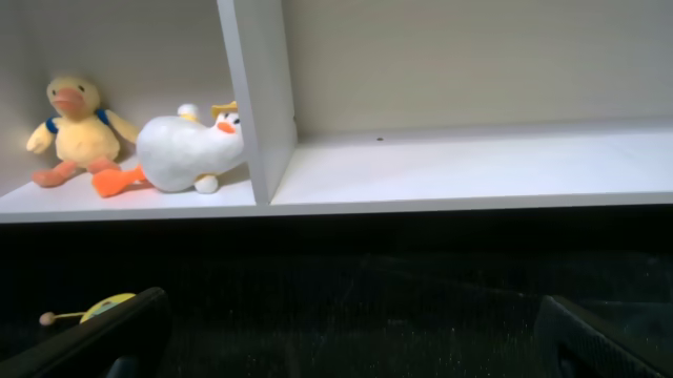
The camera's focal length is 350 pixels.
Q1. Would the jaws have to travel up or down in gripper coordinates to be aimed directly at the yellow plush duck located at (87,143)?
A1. The gripper should go down.

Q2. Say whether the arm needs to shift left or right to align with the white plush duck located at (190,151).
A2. Left, as far as I can tell.

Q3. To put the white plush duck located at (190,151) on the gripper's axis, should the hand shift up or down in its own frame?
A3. The gripper should go down.

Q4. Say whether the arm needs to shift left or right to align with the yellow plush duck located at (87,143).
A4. Left, as far as I can tell.

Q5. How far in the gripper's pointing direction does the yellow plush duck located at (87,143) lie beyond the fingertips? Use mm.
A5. 309 millimetres more.

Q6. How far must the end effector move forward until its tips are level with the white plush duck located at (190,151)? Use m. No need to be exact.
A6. Around 0.23 metres to go.

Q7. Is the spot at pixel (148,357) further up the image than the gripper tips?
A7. No.

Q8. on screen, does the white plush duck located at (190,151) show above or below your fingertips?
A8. The white plush duck located at (190,151) appears above the fingertips in the image.

